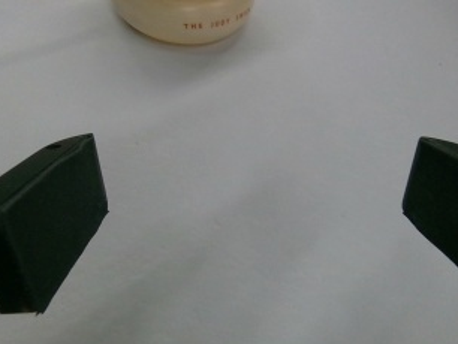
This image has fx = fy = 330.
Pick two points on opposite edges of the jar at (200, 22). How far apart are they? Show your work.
Physical span: about 8.2 cm
Opposite edges: (124, 22), (246, 22)
Apparent span = 246 - 124 = 122 px
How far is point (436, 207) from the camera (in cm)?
8.4
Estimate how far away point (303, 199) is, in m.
0.177
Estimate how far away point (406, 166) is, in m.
0.201
